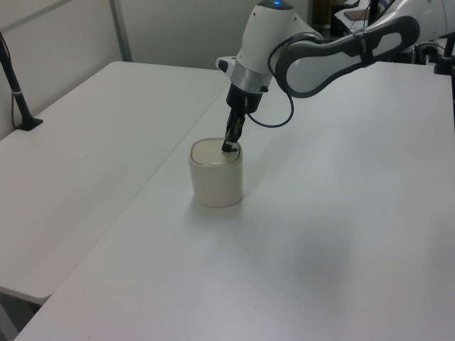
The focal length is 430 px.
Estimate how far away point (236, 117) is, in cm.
95.6
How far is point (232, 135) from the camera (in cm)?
96.1
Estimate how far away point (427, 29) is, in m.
0.770
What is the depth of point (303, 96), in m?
0.833
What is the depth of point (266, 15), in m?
0.826
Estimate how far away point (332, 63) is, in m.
0.778
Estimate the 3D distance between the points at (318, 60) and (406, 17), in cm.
16.4
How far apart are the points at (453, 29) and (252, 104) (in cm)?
40.5
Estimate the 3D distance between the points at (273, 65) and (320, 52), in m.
0.139
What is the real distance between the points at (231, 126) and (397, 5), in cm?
41.1
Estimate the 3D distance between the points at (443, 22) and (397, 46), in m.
0.093
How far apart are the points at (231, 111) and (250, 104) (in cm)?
7.2
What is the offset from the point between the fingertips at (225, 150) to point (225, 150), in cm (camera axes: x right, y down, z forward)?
0.0, 0.2, -1.3
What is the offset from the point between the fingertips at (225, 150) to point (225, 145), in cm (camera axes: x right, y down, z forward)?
-0.2, -0.9, -2.1
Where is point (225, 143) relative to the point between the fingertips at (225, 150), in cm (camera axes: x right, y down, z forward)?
-0.2, -1.4, -1.9
